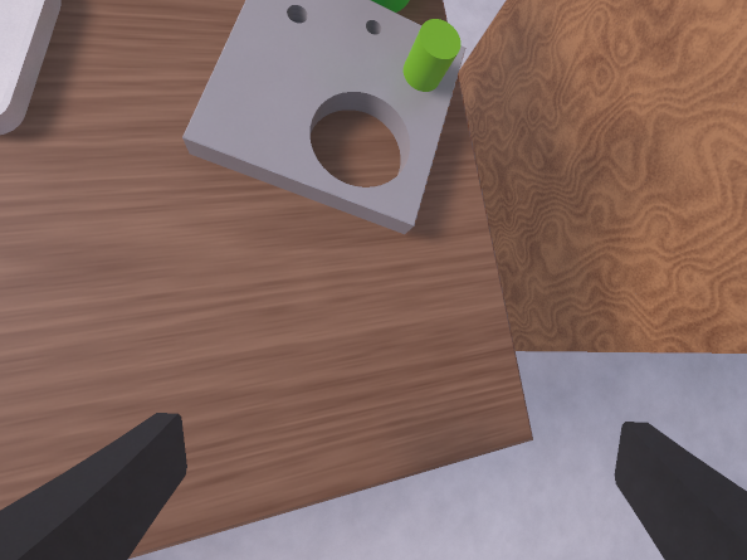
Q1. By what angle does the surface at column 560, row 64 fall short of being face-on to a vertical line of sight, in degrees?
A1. about 90°

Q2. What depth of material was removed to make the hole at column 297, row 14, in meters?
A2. about 0.010 m

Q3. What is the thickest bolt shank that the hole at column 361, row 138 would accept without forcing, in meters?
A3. about 0.048 m

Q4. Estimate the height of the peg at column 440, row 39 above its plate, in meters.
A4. about 0.026 m

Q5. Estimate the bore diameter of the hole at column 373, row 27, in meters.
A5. about 0.008 m

